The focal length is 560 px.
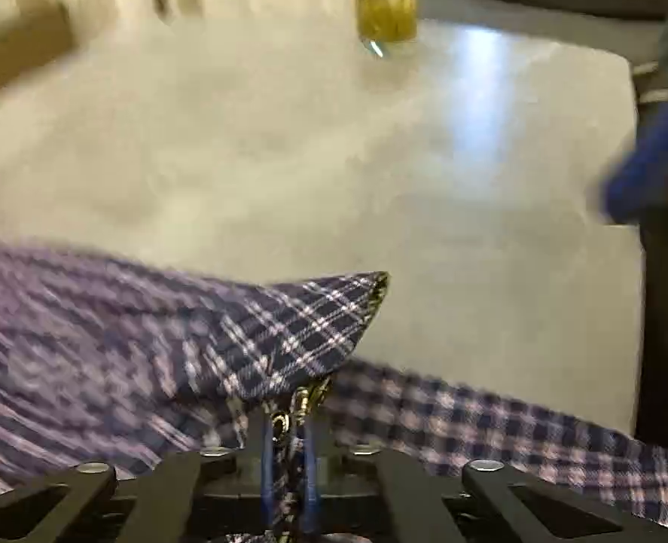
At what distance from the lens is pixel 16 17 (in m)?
1.62

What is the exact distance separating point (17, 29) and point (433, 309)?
1757 millimetres

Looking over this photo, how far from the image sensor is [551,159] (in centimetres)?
34.7

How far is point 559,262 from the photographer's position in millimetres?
267

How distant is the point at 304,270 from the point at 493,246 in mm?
97

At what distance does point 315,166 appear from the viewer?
1.191ft

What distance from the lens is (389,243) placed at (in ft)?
0.95

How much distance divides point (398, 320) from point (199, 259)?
118 millimetres

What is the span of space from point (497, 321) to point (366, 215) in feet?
0.34

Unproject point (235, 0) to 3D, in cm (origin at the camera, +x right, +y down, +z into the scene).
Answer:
(-34.2, -99.1, 186.7)

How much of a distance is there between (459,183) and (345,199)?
2.72 inches

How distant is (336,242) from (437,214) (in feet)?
0.19

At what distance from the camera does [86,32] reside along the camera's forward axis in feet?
5.69

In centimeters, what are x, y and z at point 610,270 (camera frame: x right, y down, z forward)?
(13.9, -0.2, 26.0)

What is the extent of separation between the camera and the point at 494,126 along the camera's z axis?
38.8 centimetres

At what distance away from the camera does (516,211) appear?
303 millimetres

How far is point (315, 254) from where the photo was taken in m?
0.29

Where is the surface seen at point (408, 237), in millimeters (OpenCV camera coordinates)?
(39, -18, 292)
